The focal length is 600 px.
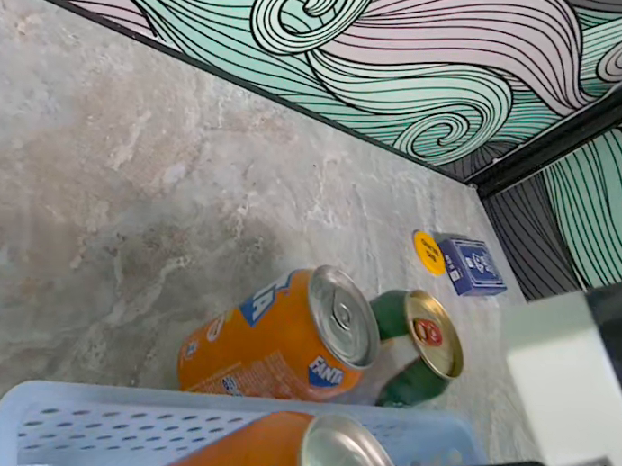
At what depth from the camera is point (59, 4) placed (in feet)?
1.564

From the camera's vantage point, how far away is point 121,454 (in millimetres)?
312

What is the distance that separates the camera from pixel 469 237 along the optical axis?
839 mm

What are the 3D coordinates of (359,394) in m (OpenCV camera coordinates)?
(0.024, 0.090, 0.392)

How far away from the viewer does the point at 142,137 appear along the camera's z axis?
45.4 centimetres

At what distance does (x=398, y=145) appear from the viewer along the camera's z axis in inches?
33.80

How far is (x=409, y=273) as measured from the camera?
677 mm

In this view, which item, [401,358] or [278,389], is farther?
[401,358]

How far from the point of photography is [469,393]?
656mm

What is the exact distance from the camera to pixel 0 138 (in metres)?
0.351

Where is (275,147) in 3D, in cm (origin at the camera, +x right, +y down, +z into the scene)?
(-3.8, -7.9, 59.3)

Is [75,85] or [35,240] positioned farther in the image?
[75,85]

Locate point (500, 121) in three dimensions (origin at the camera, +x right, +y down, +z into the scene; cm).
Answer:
(24.3, -14.4, 88.0)

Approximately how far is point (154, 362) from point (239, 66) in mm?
350

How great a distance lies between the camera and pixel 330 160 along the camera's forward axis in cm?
66.4

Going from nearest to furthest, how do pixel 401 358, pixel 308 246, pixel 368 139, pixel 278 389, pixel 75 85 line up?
pixel 278 389
pixel 401 358
pixel 75 85
pixel 308 246
pixel 368 139

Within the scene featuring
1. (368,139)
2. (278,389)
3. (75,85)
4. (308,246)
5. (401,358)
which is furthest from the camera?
(368,139)

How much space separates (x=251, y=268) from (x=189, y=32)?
0.767 feet

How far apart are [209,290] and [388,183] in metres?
0.349

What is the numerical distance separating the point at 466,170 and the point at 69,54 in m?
0.669

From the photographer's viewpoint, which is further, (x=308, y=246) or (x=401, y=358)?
(x=308, y=246)

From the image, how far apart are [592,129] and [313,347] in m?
0.710
